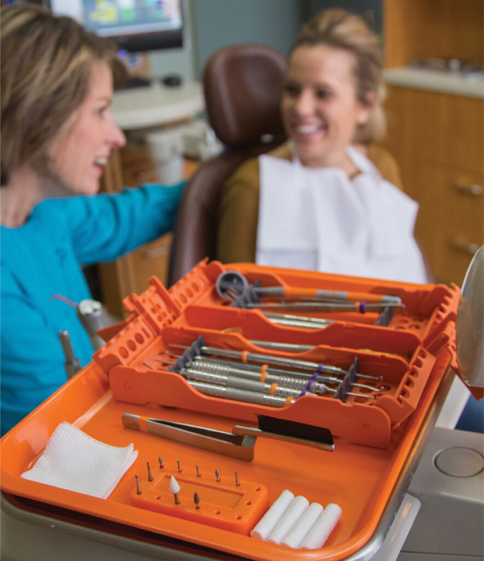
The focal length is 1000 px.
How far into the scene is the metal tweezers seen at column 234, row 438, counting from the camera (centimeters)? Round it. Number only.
68

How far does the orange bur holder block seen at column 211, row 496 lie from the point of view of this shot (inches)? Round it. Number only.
25

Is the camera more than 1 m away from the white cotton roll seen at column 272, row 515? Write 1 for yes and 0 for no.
0

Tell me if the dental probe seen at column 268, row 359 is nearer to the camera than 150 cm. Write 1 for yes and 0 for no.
1

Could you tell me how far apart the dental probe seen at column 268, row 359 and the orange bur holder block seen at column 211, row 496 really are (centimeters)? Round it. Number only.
15

